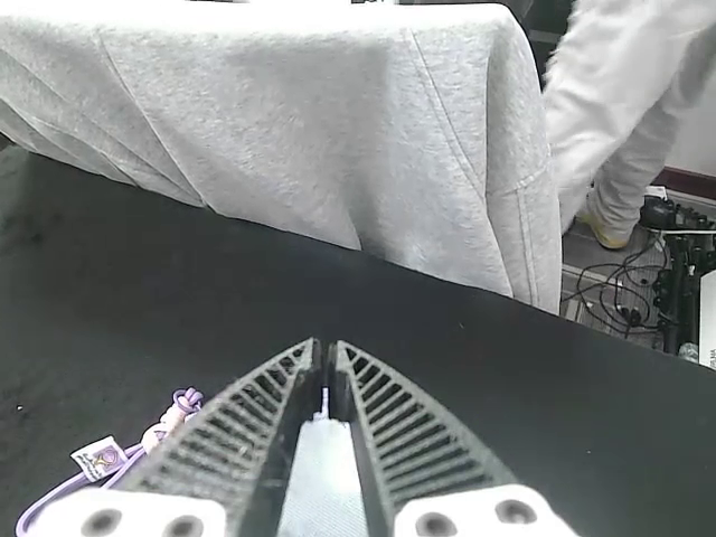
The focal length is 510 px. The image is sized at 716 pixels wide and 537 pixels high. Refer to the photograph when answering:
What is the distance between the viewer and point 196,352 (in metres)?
0.41

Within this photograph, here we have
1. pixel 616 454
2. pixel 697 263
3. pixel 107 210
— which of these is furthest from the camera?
pixel 697 263

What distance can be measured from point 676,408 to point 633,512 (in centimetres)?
8.8

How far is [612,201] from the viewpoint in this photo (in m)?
1.19

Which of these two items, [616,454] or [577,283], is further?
[577,283]

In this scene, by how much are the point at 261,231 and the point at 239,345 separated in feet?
0.41

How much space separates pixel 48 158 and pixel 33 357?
0.881 feet

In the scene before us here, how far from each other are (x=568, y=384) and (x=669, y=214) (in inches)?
45.59

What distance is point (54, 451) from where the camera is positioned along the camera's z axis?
0.37 metres

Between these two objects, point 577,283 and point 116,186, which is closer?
point 116,186

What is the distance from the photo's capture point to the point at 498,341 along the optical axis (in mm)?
409

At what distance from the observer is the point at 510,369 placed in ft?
1.29

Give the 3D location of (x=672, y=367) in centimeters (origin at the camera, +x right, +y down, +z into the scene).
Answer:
(24.7, 7.8, 39.0)

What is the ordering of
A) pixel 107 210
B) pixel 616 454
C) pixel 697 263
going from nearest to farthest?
pixel 616 454
pixel 107 210
pixel 697 263

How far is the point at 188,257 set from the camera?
47.3 centimetres

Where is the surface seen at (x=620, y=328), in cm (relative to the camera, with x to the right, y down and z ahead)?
(60.3, 14.1, 113.9)

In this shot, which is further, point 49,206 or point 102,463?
point 49,206

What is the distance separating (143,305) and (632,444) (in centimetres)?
39.9

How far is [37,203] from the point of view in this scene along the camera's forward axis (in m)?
0.53

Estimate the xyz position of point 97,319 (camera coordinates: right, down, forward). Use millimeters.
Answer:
(-217, 46, 437)

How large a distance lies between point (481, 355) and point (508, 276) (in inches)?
2.60

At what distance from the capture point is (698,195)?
1.51m

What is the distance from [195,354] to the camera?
1.353 ft
